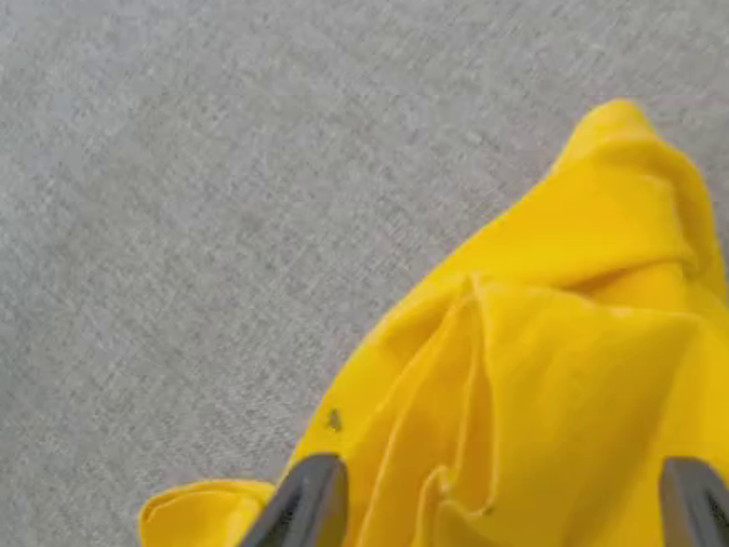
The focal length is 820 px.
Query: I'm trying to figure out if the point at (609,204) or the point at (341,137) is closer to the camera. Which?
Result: the point at (609,204)
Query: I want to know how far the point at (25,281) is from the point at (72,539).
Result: 6.6 centimetres
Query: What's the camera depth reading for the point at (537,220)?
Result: 13.5 centimetres
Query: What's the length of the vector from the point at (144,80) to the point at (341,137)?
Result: 6.0 centimetres
